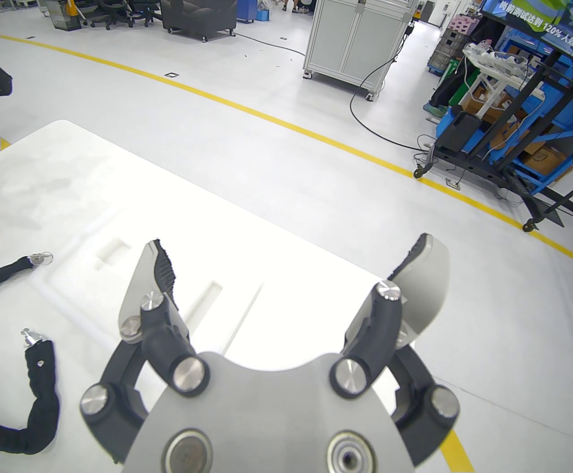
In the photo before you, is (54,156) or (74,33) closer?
(54,156)

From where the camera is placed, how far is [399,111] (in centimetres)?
249.5

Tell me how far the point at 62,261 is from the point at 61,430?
0.228m

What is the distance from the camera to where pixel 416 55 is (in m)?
4.753

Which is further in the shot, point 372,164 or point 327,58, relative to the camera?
point 327,58

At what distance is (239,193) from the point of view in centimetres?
128.3

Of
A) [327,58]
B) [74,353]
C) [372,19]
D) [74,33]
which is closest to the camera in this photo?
[74,353]

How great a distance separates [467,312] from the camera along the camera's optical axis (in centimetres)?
105.2

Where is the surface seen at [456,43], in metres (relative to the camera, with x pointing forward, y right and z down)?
(3.650, 3.623, -3.671)

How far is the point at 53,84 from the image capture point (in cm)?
175.1

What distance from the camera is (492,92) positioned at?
61.91 inches

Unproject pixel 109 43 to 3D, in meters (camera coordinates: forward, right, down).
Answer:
(2.465, -2.039, -2.342)

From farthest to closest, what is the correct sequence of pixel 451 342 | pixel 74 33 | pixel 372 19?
pixel 74 33 → pixel 372 19 → pixel 451 342

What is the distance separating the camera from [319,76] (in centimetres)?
269.1

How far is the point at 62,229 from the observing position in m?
0.388

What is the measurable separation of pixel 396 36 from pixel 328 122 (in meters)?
1.207

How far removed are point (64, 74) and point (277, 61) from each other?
238.2 cm

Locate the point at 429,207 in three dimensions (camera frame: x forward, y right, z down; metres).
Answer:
(1.497, 1.140, -0.168)

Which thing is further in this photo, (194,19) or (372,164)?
(194,19)

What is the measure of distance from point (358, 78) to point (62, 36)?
3.907m

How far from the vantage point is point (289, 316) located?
35.3 cm

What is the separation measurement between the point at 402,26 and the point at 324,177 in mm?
1928

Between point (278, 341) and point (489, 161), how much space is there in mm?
2574
